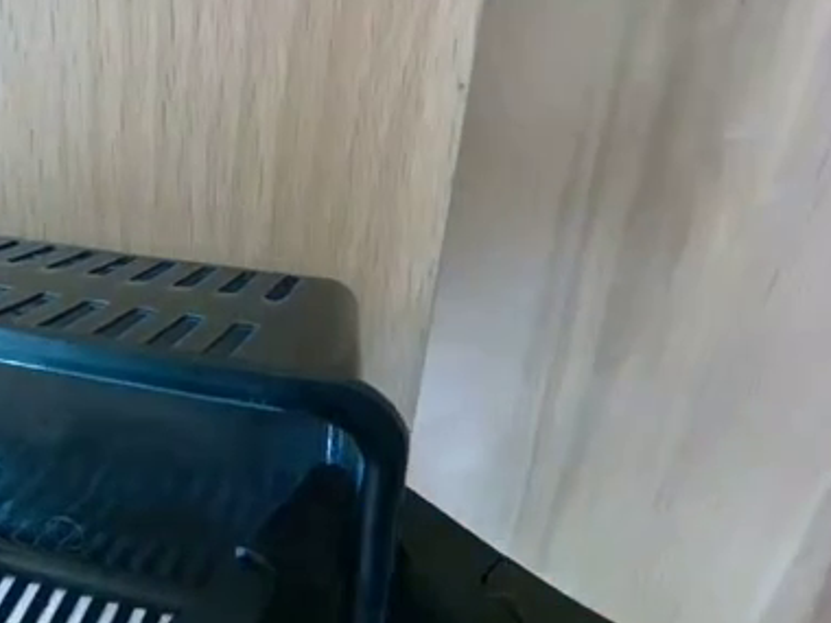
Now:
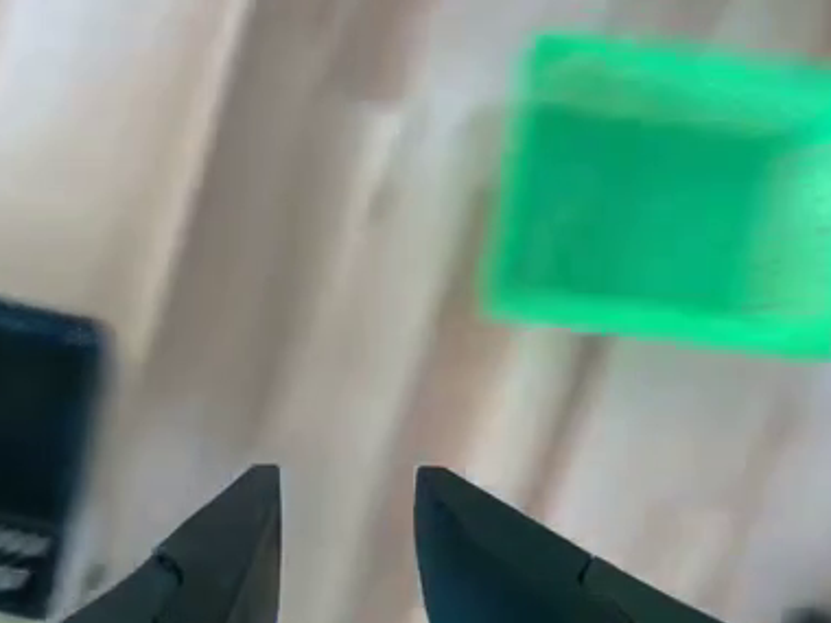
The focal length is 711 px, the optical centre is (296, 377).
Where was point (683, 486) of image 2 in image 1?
out of view
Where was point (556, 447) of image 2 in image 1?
out of view
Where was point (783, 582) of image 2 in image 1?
out of view
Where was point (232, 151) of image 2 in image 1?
out of view
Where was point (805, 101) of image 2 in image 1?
out of view
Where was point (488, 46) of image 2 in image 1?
out of view
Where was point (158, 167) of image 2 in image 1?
out of view
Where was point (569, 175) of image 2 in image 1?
out of view
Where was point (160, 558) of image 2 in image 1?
on the gripper
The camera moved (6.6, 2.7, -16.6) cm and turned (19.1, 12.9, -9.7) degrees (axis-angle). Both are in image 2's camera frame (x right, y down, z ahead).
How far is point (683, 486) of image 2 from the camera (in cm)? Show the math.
In image 1: out of view, so can't triangulate
Estimated depth ≈ 35.4 cm
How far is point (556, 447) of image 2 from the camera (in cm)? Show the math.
In image 1: out of view, so can't triangulate
Estimated depth ≈ 35.1 cm
